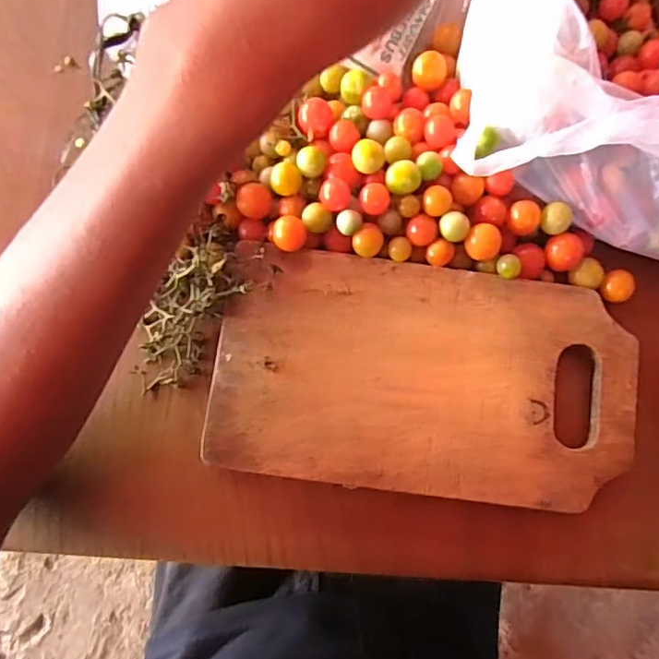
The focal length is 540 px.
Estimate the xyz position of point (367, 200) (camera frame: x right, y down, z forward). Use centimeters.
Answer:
(2.3, -7.2, 32.0)

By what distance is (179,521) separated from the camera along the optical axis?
0.996ft

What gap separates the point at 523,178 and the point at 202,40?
8.90 inches

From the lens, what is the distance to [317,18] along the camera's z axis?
162mm

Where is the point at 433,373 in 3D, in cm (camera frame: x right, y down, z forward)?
(6.2, 2.7, 31.6)

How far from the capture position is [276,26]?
0.161m

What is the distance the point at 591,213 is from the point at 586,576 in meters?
0.213

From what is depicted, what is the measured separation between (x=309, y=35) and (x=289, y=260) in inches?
6.80

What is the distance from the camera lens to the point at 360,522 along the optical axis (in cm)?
30.8

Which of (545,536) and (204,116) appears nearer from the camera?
(204,116)

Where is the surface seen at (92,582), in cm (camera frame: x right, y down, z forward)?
(-43.3, 46.8, 96.5)

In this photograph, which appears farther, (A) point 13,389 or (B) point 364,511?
(B) point 364,511

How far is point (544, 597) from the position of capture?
3.095 ft

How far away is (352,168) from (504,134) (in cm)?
9.0

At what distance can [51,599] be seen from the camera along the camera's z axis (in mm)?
952

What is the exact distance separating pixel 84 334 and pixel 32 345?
0.019 m

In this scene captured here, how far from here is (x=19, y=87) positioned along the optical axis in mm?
372

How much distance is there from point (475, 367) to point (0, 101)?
0.339m

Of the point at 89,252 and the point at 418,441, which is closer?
the point at 89,252

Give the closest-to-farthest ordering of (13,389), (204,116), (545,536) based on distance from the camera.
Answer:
(204,116) → (13,389) → (545,536)

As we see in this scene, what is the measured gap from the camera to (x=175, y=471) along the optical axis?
311 mm

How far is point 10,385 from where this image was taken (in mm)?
216

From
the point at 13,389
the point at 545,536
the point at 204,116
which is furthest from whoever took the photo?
the point at 545,536
